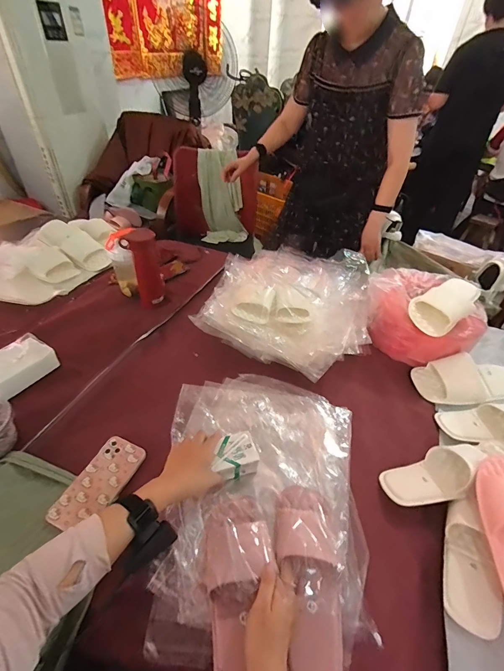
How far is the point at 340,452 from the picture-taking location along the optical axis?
0.589 metres

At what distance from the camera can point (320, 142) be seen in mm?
1120

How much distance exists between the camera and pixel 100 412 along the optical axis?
2.150 feet

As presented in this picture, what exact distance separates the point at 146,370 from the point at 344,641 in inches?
22.60

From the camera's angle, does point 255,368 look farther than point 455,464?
Yes

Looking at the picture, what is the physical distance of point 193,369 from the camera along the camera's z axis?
2.558ft

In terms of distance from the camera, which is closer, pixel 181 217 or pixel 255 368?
pixel 255 368

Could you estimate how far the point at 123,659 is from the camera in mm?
415

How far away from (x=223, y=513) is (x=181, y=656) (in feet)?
0.555

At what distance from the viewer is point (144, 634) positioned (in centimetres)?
42.8

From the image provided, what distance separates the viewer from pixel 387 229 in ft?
4.325

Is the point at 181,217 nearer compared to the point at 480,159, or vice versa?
the point at 181,217

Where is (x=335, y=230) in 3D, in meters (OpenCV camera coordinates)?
(0.352, -0.442, 1.362)

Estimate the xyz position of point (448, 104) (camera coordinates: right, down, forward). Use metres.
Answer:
(1.102, -1.297, 1.821)

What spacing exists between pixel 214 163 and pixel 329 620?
1.693 metres

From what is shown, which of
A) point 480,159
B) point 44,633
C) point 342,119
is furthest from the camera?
point 480,159

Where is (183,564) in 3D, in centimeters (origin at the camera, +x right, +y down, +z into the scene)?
(-9.9, 33.2, 46.9)

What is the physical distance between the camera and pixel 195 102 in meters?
1.853

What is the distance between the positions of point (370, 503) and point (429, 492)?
101mm

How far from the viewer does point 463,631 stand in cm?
44.0

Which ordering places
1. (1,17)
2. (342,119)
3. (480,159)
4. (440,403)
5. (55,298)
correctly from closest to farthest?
1. (440,403)
2. (55,298)
3. (342,119)
4. (1,17)
5. (480,159)

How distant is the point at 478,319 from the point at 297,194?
848 millimetres

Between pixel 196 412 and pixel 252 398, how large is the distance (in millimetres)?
122
